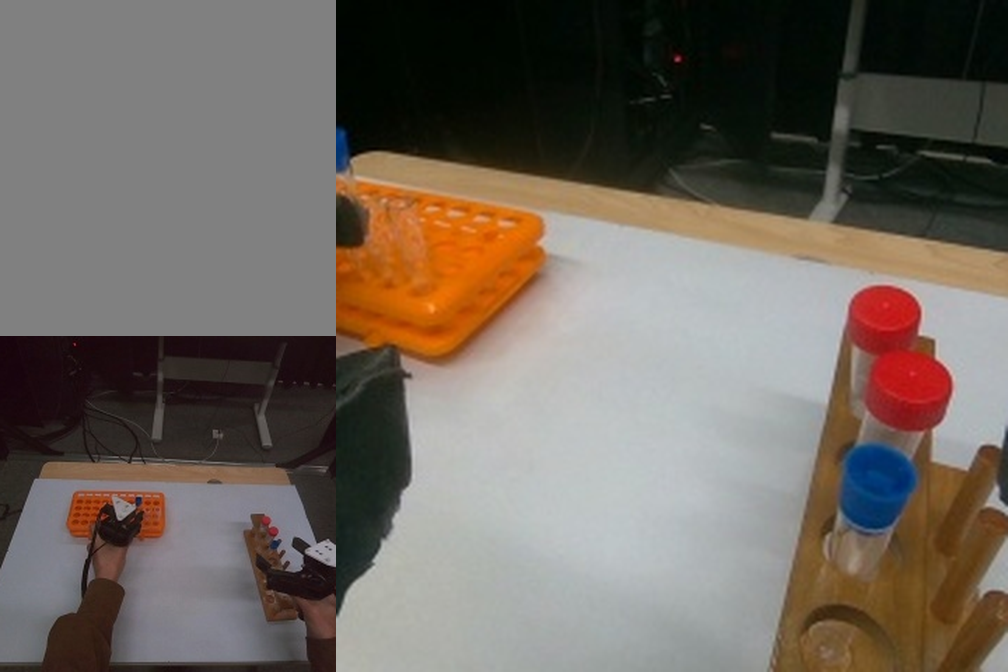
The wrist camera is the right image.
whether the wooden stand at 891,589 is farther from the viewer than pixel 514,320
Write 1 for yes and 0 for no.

0

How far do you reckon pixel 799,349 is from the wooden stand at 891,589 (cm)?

Around 22.0 cm, point to point.

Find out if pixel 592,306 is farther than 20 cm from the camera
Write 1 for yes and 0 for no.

1

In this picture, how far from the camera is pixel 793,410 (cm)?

Looks like 33.5 cm.

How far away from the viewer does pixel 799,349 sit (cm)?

Around 37.6 cm.

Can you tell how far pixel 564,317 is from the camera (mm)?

Looks like 405 mm.

